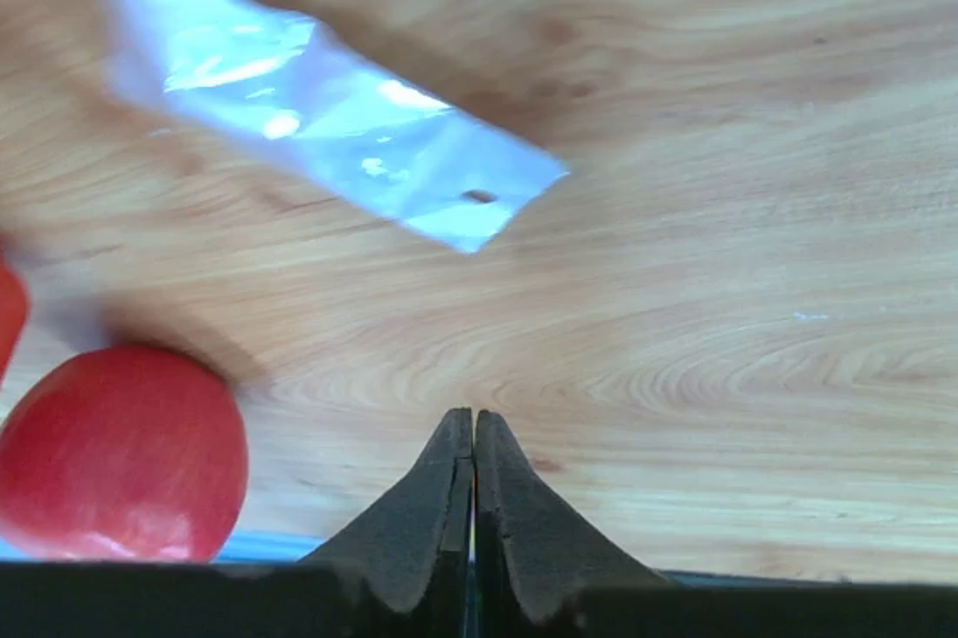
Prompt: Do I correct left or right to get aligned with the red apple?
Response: Left

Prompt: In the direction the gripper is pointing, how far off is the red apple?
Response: 0.8 in

